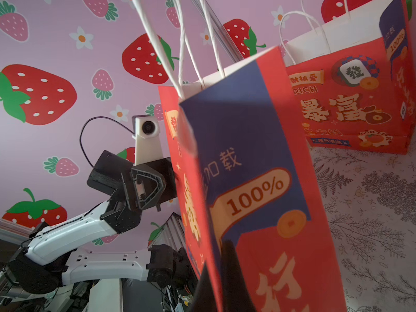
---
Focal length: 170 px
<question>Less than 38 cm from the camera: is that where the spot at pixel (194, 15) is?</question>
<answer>No</answer>
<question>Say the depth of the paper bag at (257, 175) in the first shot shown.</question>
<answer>10.9 cm or so.</answer>
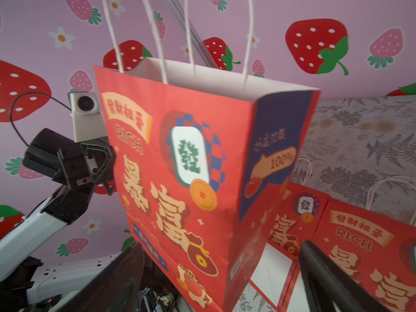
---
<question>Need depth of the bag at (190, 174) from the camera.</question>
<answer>It's about 13.4 cm away.</answer>
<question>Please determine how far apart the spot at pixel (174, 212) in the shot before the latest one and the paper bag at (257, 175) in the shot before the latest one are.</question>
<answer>Best guess: 82.8 cm.</answer>
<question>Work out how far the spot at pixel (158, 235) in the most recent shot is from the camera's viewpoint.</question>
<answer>Its depth is about 23.0 cm.</answer>
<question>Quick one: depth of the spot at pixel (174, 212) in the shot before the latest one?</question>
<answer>Approximately 87.7 cm.</answer>
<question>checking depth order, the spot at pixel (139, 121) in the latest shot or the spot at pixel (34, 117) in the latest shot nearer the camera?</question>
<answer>The spot at pixel (139, 121) in the latest shot, it seems.</answer>
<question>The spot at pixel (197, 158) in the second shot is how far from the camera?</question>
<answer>I'd estimate 12.1 cm.</answer>
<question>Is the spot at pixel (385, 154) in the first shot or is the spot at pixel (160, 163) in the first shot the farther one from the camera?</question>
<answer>The spot at pixel (385, 154) in the first shot lies farther out.</answer>
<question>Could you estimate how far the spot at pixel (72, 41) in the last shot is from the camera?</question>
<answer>That's 61.6 cm.</answer>
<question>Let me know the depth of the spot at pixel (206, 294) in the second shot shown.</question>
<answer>About 19.6 cm from the camera.</answer>
